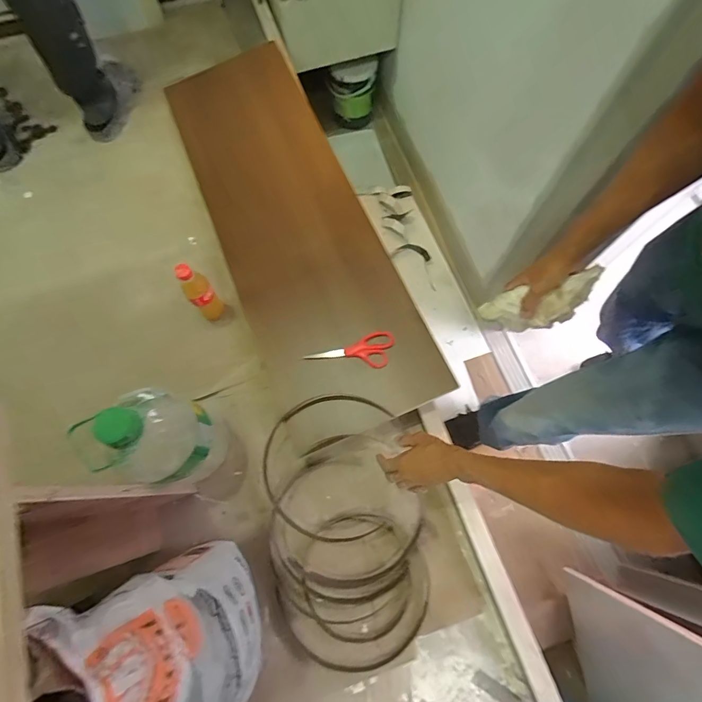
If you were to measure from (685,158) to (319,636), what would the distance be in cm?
86.0

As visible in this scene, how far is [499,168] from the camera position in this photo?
0.94 metres

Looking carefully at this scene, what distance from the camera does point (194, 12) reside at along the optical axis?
3.867 ft

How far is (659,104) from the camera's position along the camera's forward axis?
1.781 feet

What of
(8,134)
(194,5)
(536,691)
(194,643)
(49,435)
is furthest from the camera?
(194,5)

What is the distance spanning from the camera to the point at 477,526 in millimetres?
731

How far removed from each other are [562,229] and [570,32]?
0.36 metres

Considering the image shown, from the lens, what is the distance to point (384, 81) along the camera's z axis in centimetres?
137.4

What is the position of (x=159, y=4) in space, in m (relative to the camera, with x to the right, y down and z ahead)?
(-0.554, -1.002, 1.139)

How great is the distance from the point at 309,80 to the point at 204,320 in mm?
865

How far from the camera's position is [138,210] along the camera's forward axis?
931 mm

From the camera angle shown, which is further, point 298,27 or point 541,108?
point 298,27

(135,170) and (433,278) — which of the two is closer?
(135,170)

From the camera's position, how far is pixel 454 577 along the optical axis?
0.72m

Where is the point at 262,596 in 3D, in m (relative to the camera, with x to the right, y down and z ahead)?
(-0.161, 0.448, 0.720)

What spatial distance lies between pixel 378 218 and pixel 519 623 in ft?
3.94

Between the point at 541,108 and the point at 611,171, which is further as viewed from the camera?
the point at 541,108

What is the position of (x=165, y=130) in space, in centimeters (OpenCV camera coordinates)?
(-51.0, -60.8, 108.5)

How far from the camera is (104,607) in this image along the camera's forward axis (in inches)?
15.50

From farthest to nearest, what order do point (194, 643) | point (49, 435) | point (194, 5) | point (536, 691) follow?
1. point (194, 5)
2. point (49, 435)
3. point (536, 691)
4. point (194, 643)

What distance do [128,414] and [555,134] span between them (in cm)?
101.0

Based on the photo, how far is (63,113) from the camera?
3.588ft

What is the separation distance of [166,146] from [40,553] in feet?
3.28
